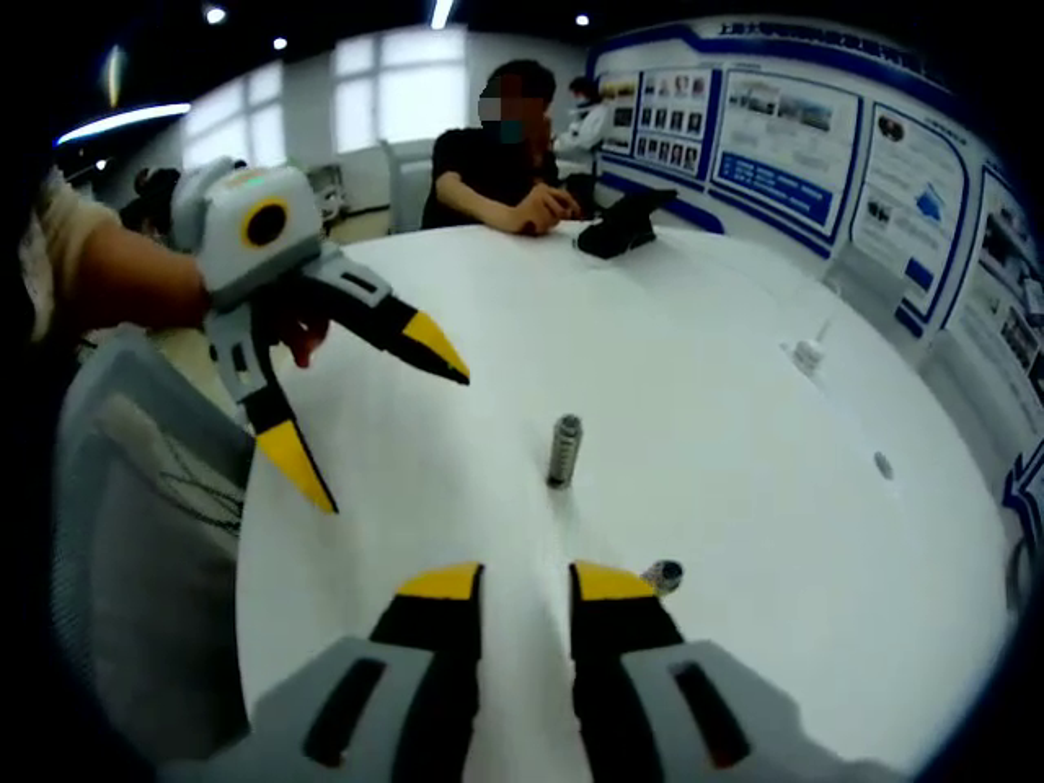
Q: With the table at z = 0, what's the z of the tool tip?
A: About 6 centimetres
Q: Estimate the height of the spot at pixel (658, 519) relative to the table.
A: About 0 centimetres
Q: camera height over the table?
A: About 19 centimetres
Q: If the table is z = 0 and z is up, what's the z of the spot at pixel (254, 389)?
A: About 10 centimetres
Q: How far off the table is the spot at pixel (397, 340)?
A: About 9 centimetres
